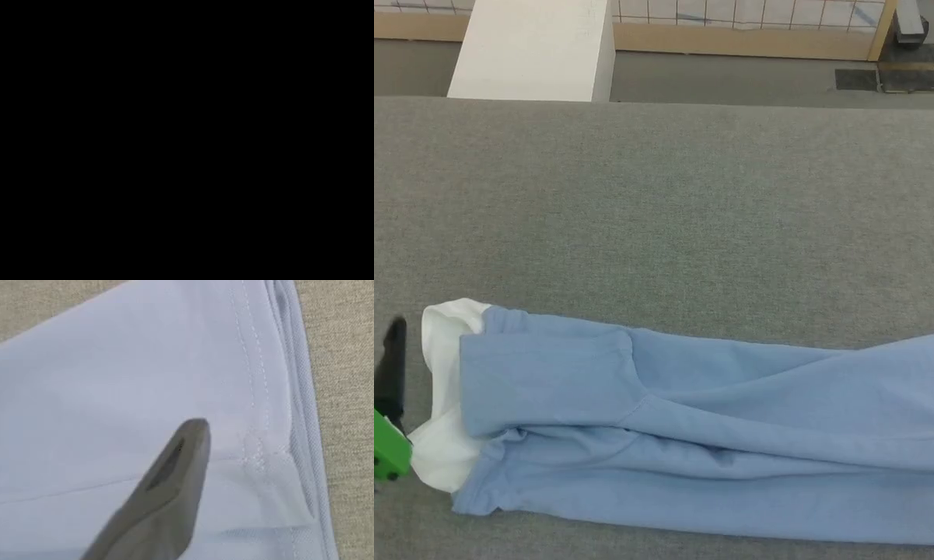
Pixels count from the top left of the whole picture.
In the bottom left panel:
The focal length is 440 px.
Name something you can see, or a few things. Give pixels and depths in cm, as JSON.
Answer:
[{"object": "doubled hem", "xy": [286, 429], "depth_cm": 16.7}]

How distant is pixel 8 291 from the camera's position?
0.249 meters

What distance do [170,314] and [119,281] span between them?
3.8cm

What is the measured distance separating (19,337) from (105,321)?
0.154ft

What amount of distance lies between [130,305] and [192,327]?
0.103 feet

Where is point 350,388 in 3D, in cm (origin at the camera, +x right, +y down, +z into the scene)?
(6.5, -1.3, 16.6)

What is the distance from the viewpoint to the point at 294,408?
6.64 inches

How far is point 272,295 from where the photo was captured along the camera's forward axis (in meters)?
0.175

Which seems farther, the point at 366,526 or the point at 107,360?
the point at 107,360

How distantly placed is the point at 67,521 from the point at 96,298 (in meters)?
0.102

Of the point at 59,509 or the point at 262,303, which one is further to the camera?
the point at 59,509

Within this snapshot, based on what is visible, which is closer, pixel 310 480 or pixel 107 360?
pixel 310 480

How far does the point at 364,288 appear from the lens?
0.168m

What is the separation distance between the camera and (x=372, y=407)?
0.162m

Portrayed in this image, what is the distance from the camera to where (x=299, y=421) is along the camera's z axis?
16.8cm

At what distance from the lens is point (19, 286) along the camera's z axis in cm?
24.7

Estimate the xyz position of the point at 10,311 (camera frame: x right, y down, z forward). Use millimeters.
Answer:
(-90, -57, 246)

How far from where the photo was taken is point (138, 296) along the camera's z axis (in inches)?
8.02
